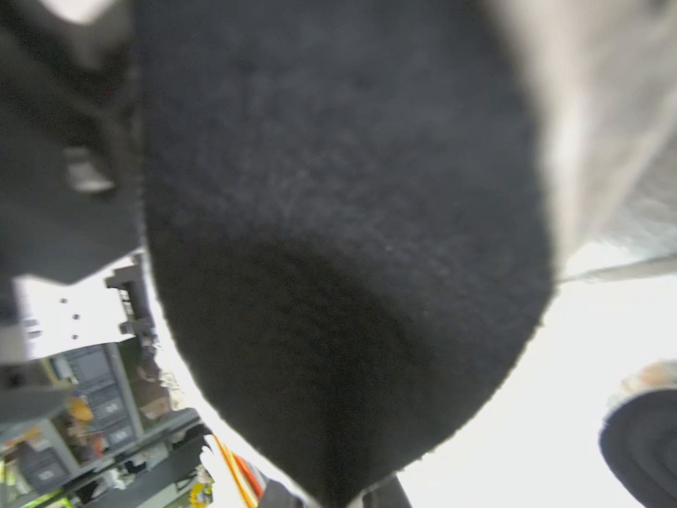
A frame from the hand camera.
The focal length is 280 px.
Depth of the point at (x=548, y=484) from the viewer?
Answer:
16.1 cm
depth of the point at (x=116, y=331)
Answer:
31.6 cm
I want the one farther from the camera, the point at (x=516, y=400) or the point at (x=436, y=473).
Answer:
the point at (x=436, y=473)
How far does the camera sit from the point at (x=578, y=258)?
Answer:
13.5 cm
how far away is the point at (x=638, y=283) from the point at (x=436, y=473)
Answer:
18.7 cm
